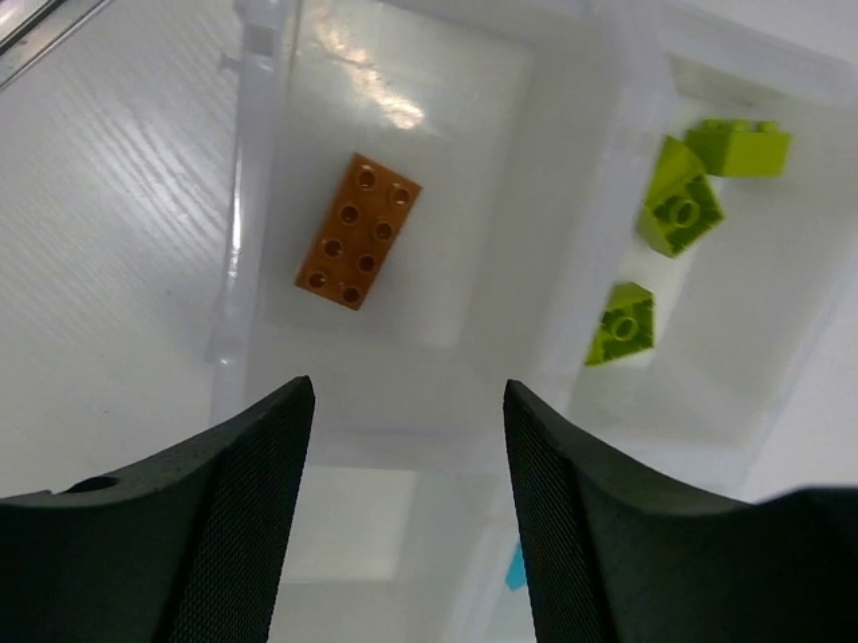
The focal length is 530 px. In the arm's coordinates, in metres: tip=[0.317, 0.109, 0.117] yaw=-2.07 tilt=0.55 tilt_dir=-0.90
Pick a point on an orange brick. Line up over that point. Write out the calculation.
Orange brick: at (358, 231)
Where the gripper would land: (366, 285)
Error right in the picture ≈ -0.002 m
Error up in the picture ≈ 0.025 m
Picture right, in the arm's axes = (cos(yaw), sin(yaw)) = (cos(-2.07), sin(-2.07)) = (-0.479, -0.878)
Picture up, in the arm's axes = (-sin(yaw), cos(yaw)) = (0.878, -0.479)
Move = error right * picture right + error up * picture up = -0.002 * (-0.479, -0.878) + 0.025 * (0.878, -0.479) = (0.023, -0.010) m
Target = tip + move = (0.317, 0.109) + (0.023, -0.010) = (0.340, 0.099) m
Distance to move = sqrt(0.023^2 + (-0.010)^2) = 0.025 m
Lined up before the move (within 0.02 m)? 0.025 >= 0.02, so no
